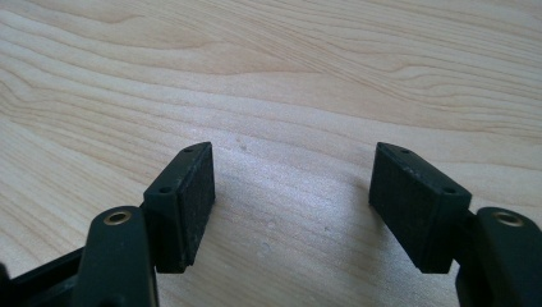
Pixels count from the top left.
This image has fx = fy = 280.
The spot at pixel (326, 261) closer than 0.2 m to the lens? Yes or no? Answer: Yes
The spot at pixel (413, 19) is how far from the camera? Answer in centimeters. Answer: Approximately 15.7 cm.
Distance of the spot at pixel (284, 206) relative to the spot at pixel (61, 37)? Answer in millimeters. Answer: I get 156 mm.
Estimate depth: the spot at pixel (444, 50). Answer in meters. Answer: About 0.146 m.
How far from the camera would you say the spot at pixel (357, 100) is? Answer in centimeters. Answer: 13.1 cm, roughly.
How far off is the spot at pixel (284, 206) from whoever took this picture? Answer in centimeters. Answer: The spot at pixel (284, 206) sits about 10.8 cm away.
